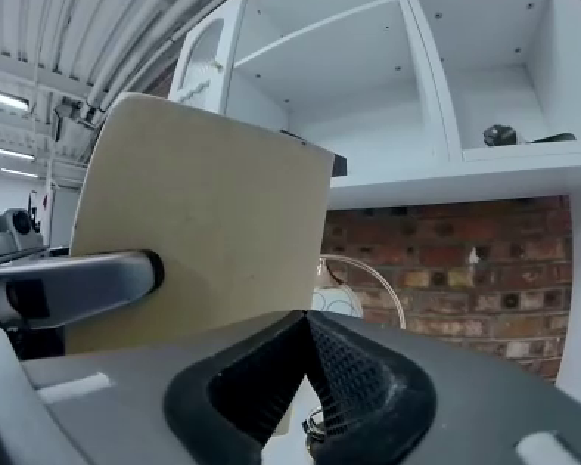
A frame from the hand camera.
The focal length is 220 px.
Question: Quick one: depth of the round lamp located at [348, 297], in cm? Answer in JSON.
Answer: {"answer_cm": 34.5}

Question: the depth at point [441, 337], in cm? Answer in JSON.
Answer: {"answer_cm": 45.6}

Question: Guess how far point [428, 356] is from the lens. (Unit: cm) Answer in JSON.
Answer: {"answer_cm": 6.1}

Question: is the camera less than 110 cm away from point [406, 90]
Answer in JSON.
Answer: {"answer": true}

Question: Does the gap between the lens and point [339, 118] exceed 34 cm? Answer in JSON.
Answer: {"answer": true}

